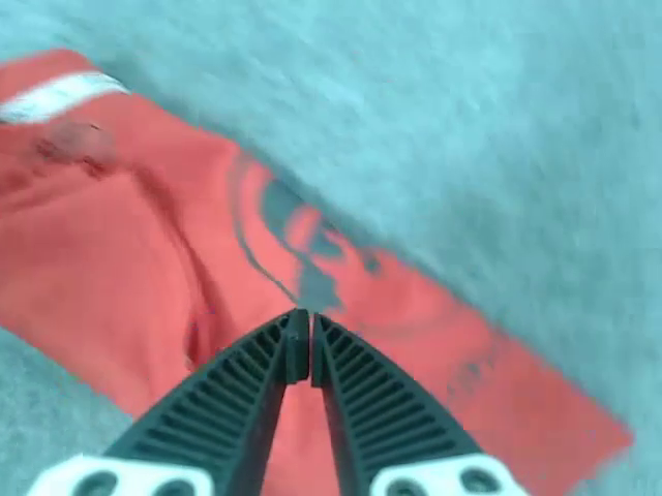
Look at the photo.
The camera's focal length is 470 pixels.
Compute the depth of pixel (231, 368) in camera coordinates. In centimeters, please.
Its depth is about 10.5 cm.
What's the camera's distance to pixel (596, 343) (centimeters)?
Estimated at 23.5 cm.
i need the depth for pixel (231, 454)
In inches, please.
Maybe 3.2 in.
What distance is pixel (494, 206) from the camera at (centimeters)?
The depth is 22.6 cm.
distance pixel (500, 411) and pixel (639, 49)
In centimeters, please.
Around 19.0 cm.
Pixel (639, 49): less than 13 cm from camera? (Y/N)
N
